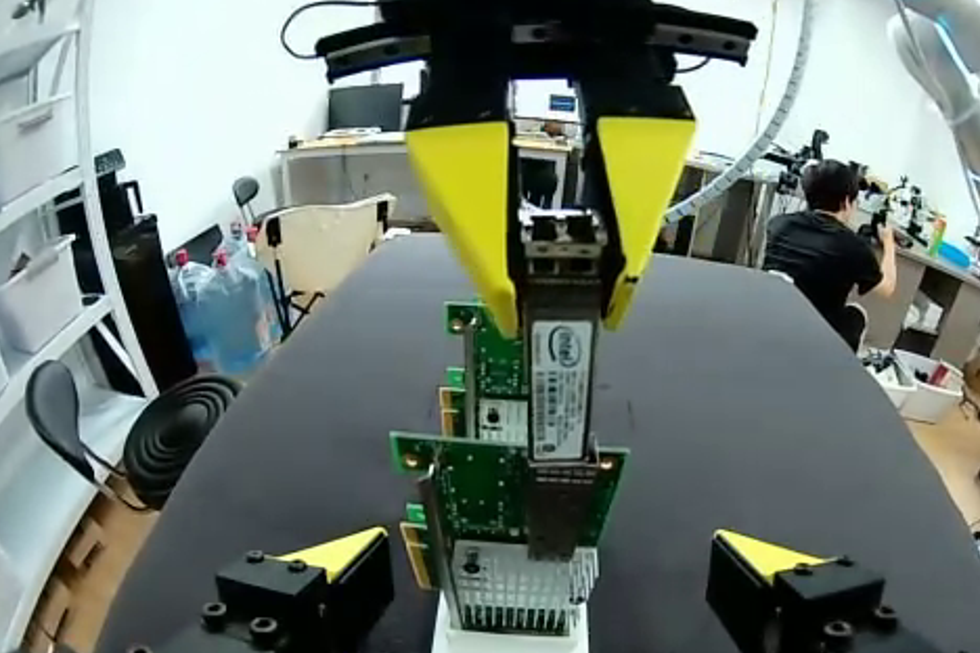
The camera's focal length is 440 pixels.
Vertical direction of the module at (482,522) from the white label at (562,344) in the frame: down
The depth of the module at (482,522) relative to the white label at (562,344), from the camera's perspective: farther.
